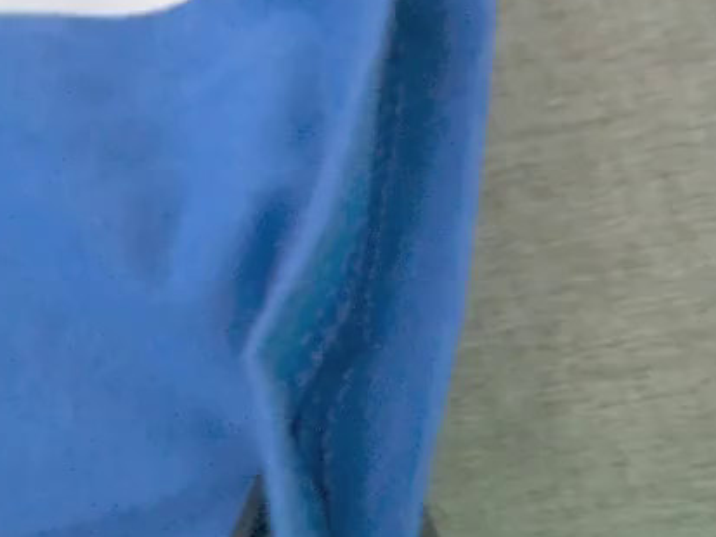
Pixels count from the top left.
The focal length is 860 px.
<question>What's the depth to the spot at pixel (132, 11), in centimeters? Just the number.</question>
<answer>12.5</answer>
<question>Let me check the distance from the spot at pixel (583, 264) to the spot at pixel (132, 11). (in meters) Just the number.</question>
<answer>0.071</answer>
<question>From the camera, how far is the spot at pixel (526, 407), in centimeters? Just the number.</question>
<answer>10.8</answer>
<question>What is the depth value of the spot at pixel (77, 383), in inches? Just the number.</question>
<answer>4.1</answer>
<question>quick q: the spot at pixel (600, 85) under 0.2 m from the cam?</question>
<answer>yes</answer>
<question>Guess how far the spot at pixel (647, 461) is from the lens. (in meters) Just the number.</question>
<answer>0.104</answer>
